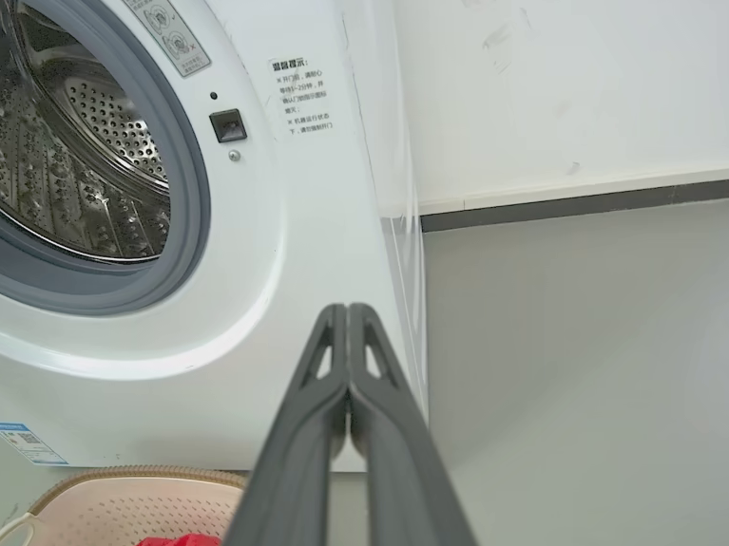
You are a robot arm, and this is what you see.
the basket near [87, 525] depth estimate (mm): 536
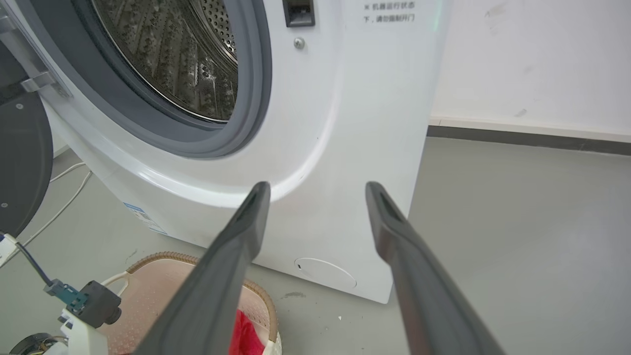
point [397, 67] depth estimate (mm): 162
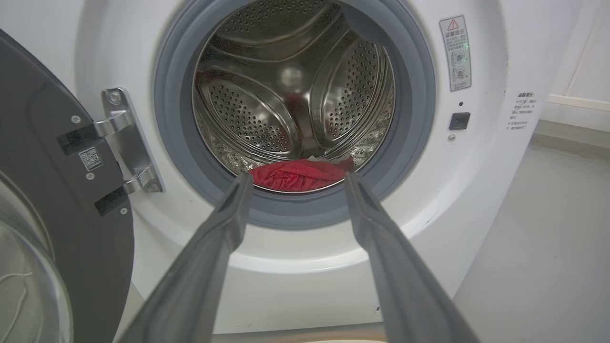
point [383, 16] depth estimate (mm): 235
